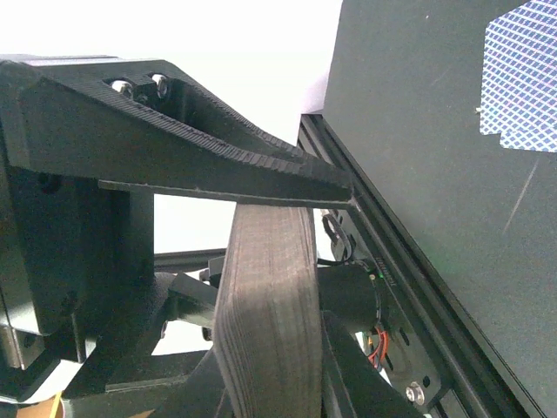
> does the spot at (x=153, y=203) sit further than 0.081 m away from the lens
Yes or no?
Yes
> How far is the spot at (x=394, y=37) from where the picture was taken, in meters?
0.281
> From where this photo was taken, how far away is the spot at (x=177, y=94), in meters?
0.111
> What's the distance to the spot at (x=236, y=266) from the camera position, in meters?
0.066
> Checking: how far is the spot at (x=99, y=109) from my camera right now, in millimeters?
69
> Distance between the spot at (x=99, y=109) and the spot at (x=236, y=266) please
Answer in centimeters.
4.2
